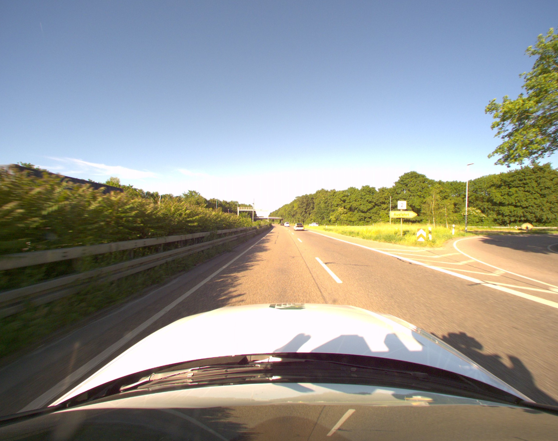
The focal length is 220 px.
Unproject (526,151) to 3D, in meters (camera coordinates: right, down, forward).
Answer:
(17.05, -4.69, 14.46)

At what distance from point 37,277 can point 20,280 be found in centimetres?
16

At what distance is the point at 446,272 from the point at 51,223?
9.35 meters

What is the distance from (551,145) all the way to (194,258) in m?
25.3

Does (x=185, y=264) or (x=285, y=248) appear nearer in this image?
(x=185, y=264)

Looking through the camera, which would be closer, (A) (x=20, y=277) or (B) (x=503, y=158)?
(A) (x=20, y=277)

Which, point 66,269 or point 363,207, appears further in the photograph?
point 363,207

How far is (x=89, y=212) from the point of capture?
4.55 metres

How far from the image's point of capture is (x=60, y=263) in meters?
3.53

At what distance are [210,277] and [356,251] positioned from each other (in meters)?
7.99

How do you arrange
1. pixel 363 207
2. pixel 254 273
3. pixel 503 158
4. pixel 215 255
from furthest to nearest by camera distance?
pixel 363 207, pixel 503 158, pixel 215 255, pixel 254 273

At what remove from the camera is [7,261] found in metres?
2.83

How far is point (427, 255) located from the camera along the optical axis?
386 inches

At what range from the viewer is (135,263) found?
198 inches

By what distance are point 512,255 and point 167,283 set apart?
1514 cm

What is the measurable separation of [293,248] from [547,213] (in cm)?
6815

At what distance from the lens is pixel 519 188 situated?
48.7 m

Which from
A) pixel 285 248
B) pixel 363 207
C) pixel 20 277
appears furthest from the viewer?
pixel 363 207

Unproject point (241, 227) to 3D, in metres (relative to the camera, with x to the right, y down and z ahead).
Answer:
(-3.51, 0.65, 20.44)

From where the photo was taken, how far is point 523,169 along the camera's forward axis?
51692 millimetres

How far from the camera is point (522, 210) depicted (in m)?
49.1

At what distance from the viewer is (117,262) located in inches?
181

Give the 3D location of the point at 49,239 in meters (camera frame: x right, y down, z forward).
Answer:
(-4.03, 0.33, 3.88)
